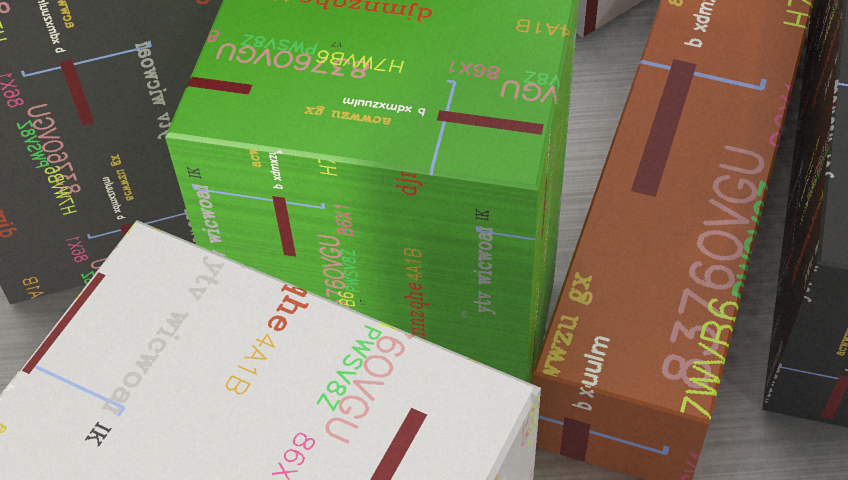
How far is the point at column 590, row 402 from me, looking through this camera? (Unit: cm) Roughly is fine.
Around 33 cm.
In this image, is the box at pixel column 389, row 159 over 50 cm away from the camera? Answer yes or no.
No.
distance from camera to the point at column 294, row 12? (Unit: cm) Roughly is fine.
Around 29 cm.
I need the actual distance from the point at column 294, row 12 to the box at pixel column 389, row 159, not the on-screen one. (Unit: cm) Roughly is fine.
Around 5 cm.
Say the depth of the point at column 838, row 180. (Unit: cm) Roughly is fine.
Around 32 cm.
